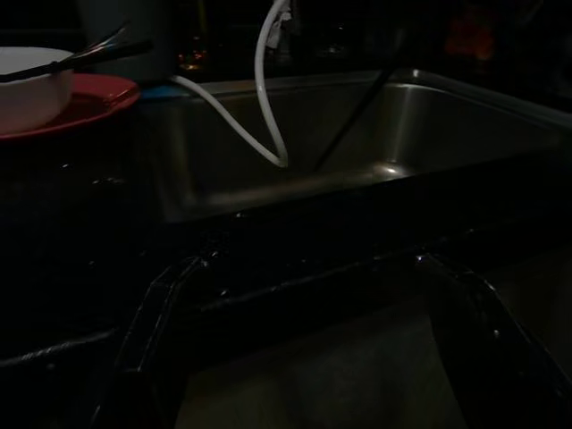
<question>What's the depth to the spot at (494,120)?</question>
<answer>about 0.554 metres</answer>
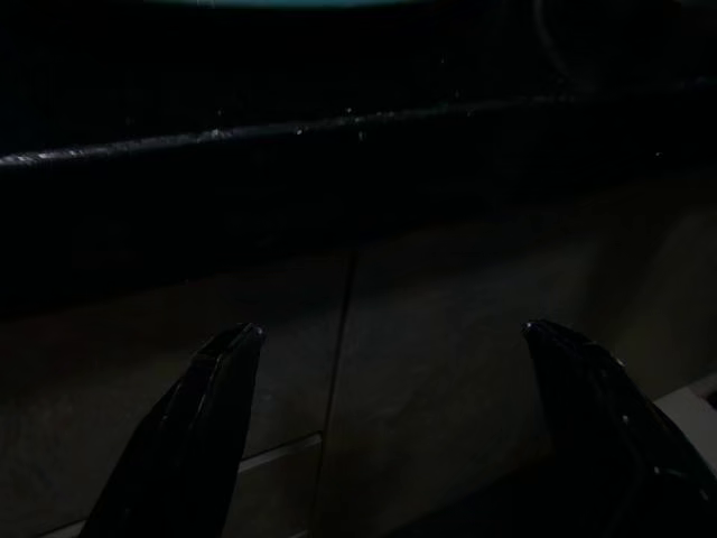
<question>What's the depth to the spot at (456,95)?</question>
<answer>about 0.138 metres</answer>
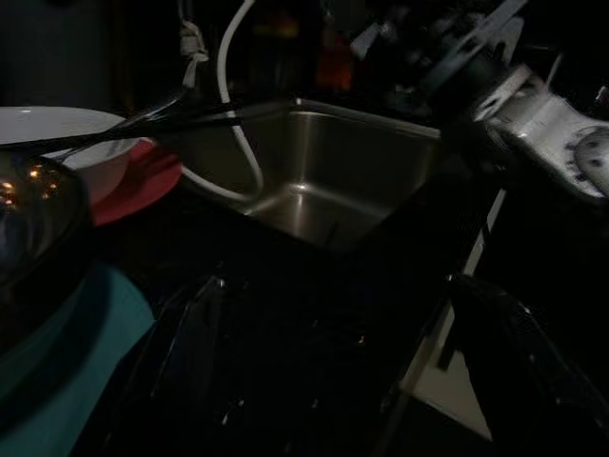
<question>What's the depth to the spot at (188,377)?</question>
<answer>about 0.081 metres</answer>
